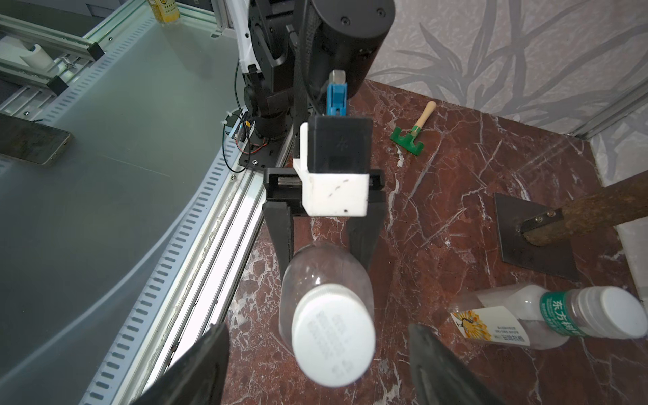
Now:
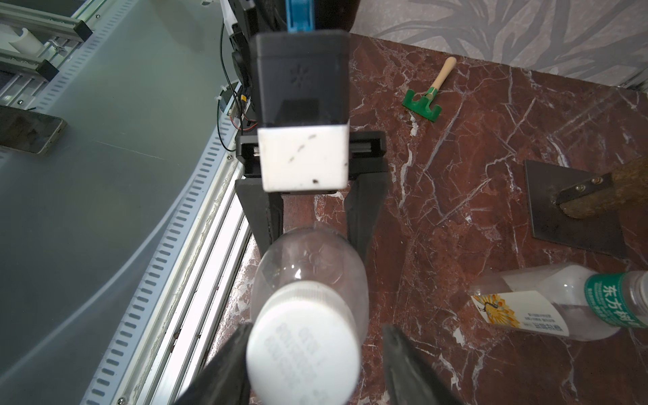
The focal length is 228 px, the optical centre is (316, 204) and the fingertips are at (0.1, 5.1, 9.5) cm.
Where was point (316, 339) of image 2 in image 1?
[344, 323]
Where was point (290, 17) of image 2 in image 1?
[331, 100]
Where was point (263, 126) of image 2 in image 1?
[313, 172]
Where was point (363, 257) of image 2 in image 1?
[366, 270]
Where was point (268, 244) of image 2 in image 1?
[287, 258]
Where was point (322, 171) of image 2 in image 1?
[350, 204]
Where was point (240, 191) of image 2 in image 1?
[267, 213]
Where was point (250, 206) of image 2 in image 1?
[274, 225]
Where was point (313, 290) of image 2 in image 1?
[339, 289]
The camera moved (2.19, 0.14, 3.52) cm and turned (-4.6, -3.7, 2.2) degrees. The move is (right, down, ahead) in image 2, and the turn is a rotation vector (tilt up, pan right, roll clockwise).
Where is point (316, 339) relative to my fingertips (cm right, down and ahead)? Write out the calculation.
Match in image 1: (344, 323)
Lens distortion: small
Corrected for the turn = (344, 323) rotated by (4.6, 3.7, -2.2) degrees = (362, 300)
Disparity in x = 362 − 316 = 46 px
Pixels from centre = 362 − 316 = 46 px
Depth = (focal length × move right − pixels from centre × move ahead) ÷ disparity = (228 × 2.19 − 46 × 3.52) ÷ 46 = (499.32 − 161.92) ÷ 46 = 337.4 ÷ 46 = 7.3 cm
Right of the camera ≈ 0.0 cm
Down from the camera ≈ 4.0 cm
Offset = (right, down, depth) − fingertips = (0.0, 4.0, 7.3) − (0.1, 5.1, 9.5) = (-0.1, -1.1, -2.2) cm
Between the fingers? no
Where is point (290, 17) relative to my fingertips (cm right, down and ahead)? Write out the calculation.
Match in image 1: (331, 100)
Lens distortion: small
Corrected for the turn = (331, 100) rotated by (4.6, 3.7, -2.2) degrees = (342, 75)
Disparity in y = 75 − 17 = 58 px
Pixels from centre = 75 − 204 = -129 px
Depth = (focal length × move down − pixels from centre × move ahead) ÷ disparity = (228 × 0.14 − (-129) × 3.52) ÷ 58 = (31.92 − (-454.08)) ÷ 58 = 486 ÷ 58 = 8.4 cm
Right of the camera ≈ -0.9 cm
Down from the camera ≈ -6.4 cm
Offset = (right, down, depth) − fingertips = (-0.9, -6.4, 8.4) − (0.1, 5.1, 9.5) = (-1.0, -11.5, -1.1) cm
Between the fingers? no
